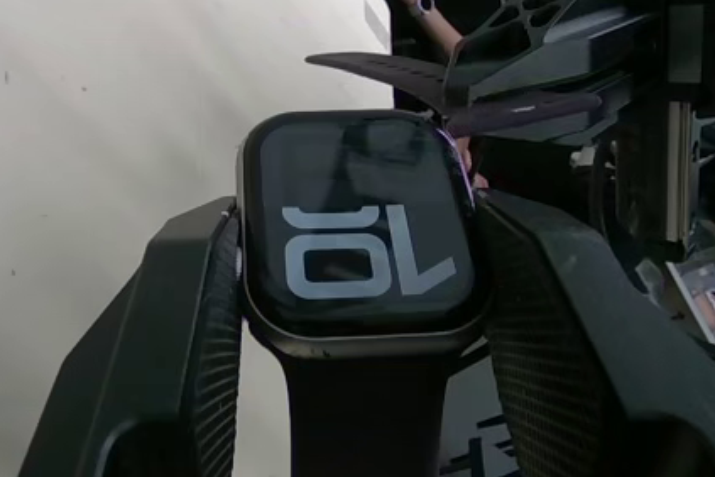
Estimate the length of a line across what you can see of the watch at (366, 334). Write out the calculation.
True span: about 2.9 cm
Edge pixels: (257, 339), (480, 330)
Span in pixels = sqrt((480 - 257)^2 + (339 - 330)^2) = 223 px
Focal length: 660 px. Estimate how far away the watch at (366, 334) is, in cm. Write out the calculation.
Depth = focal length * true span / span in pixels = 660 * 2.9 / 223 = 8.6 cm
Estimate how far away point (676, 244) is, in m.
0.178
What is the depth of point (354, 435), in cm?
8.8
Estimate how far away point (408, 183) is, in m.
0.099
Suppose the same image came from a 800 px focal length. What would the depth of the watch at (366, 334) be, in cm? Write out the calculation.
Depth = focal length * true span / span in pixels = 800 * 2.9 / 223 = 10.4 cm
